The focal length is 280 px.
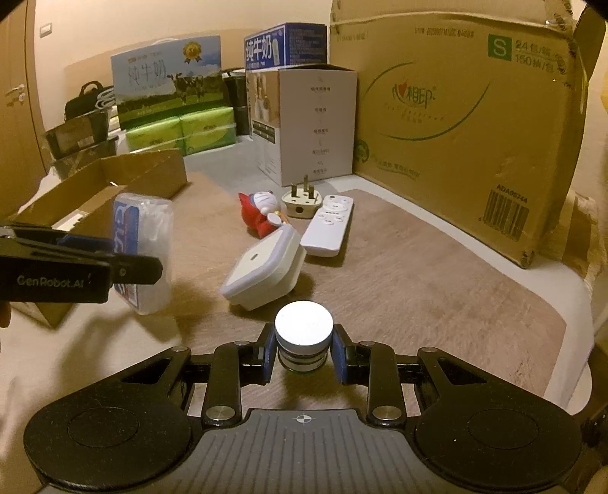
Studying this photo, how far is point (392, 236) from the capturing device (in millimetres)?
314

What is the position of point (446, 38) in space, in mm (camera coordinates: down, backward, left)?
(-260, -220, -166)

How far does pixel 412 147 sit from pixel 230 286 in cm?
29.8

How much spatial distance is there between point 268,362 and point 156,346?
0.142 m

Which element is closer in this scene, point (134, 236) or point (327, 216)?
point (134, 236)

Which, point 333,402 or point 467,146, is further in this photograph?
point 467,146

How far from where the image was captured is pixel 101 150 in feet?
1.730

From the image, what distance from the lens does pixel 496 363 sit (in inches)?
6.81

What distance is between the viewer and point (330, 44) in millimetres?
385

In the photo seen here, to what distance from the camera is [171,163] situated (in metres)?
0.391

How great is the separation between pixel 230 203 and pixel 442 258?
0.285 m

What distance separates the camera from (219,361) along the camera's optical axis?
84 millimetres

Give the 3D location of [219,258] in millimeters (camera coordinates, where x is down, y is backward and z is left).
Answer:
(-4, -285, 87)

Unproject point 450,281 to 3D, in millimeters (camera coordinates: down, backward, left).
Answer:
(19, -251, -143)

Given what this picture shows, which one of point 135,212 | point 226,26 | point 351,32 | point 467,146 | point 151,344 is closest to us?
point 135,212

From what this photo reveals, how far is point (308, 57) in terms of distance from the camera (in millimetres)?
432

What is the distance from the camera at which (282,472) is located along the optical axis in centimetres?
3.9

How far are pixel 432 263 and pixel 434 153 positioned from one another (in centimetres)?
15.1

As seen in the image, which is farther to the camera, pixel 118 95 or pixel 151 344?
pixel 118 95

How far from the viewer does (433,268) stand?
268 mm

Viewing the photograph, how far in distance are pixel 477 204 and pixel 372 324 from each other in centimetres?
20.8

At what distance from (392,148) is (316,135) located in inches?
4.50

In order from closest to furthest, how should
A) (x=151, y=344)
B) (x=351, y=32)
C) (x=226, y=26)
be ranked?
(x=151, y=344) < (x=351, y=32) < (x=226, y=26)
